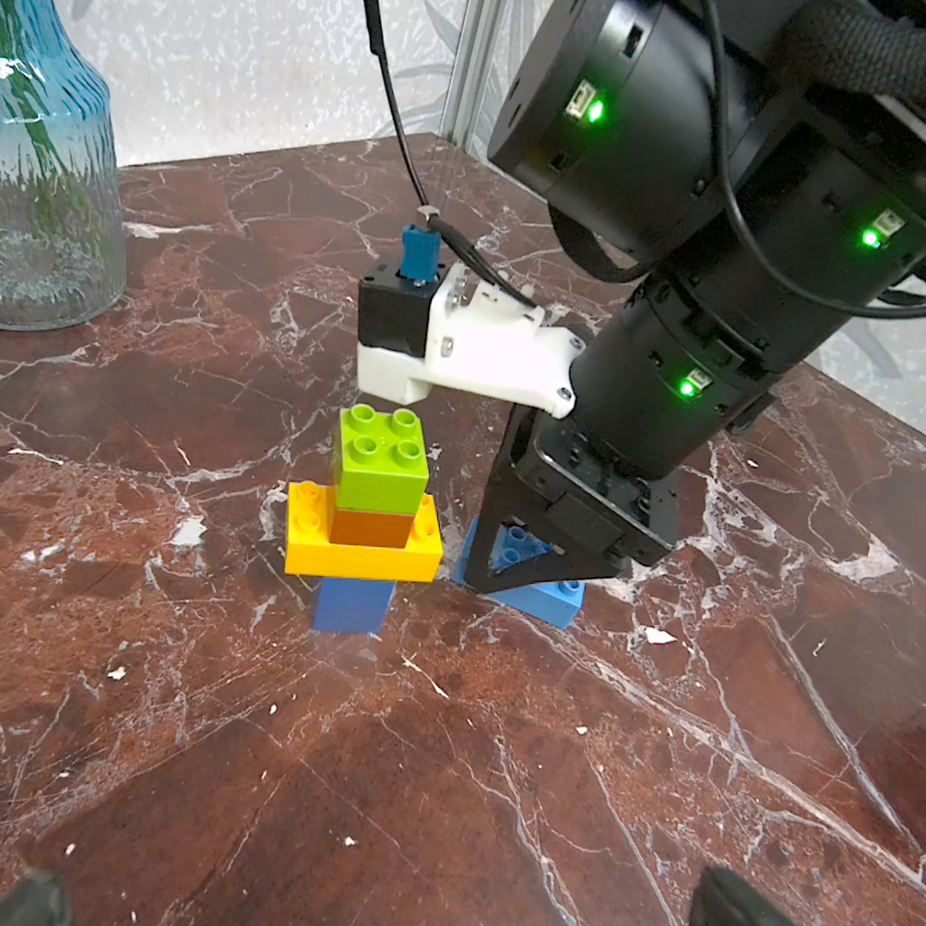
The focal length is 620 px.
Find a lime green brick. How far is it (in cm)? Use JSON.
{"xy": [378, 470], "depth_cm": 22.6}
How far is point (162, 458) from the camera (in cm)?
33.7
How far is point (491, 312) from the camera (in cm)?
24.5
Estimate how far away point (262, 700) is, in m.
0.263
